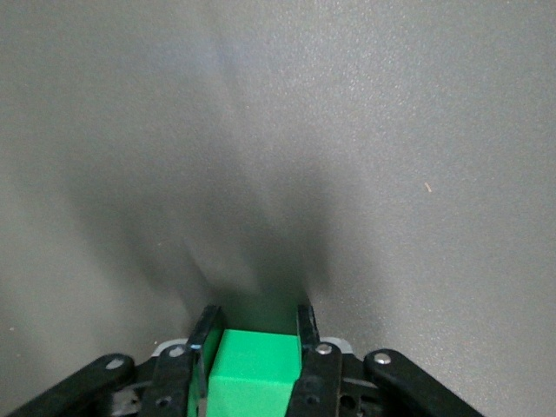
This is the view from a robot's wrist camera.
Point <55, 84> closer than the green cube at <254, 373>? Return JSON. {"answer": false}
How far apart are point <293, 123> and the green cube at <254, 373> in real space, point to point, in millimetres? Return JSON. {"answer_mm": 98}
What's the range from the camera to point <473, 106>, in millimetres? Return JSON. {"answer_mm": 136}
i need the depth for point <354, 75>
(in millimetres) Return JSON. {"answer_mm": 137}
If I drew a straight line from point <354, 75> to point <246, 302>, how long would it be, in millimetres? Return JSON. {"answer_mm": 109}
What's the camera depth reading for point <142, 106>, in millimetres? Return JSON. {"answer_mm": 144}
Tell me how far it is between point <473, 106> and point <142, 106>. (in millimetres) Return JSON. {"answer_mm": 138}
